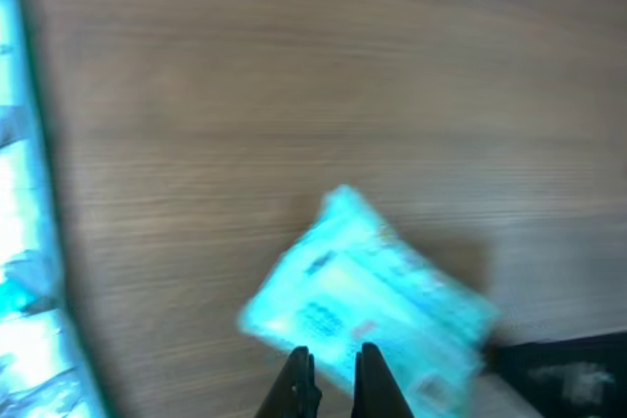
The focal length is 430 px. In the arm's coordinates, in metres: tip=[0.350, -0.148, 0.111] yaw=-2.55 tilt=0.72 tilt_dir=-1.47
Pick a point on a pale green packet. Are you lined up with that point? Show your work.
Pale green packet: at (354, 291)
Spot straight below the gripper: (238, 324)
Gap right in the image: about 0.052 m
Gap up in the image: about 0.017 m
Image right, in the arm's axes = (cos(yaw), sin(yaw)) = (cos(-2.55), sin(-2.55)) = (-0.830, -0.558)
Image up, in the arm's axes = (-sin(yaw), cos(yaw)) = (0.558, -0.830)
Move = gap right * image right + gap up * image up = 0.052 * (-0.830, -0.558) + 0.017 * (0.558, -0.830) = (-0.034, -0.043) m
Target = tip + move = (0.350, -0.148) + (-0.034, -0.043) = (0.316, -0.191) m
Distance to move = sqrt((-0.034)^2 + (-0.043)^2) = 0.055 m
Lined up (within 0.02 m)? 0.055 >= 0.02, so no
